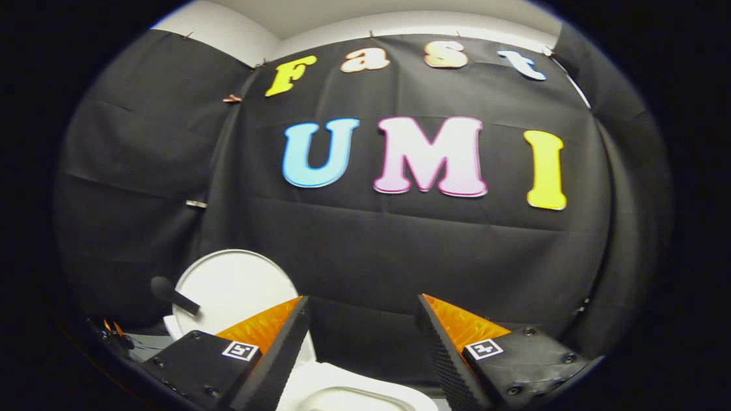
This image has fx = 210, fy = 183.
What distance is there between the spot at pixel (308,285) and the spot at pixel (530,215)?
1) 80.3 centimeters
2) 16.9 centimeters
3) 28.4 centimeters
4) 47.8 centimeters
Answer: 1) 80.3 centimeters
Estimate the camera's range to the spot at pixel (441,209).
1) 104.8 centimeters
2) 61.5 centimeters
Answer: 2) 61.5 centimeters
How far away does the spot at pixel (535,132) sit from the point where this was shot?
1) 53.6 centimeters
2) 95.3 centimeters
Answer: 1) 53.6 centimeters
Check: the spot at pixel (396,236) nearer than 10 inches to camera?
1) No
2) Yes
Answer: 1) No
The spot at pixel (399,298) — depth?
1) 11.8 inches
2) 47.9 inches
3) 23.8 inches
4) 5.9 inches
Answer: 3) 23.8 inches
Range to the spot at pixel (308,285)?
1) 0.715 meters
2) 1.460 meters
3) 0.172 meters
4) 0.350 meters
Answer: 1) 0.715 meters
